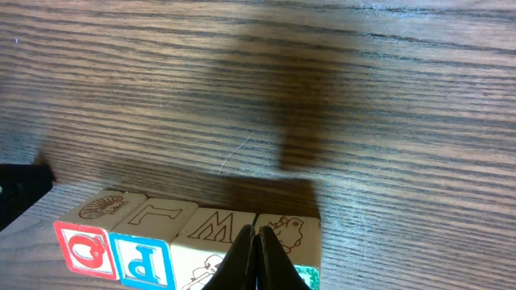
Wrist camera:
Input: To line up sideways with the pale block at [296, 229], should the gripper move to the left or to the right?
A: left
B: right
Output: B
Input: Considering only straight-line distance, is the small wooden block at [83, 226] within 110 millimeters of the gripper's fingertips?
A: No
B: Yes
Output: B
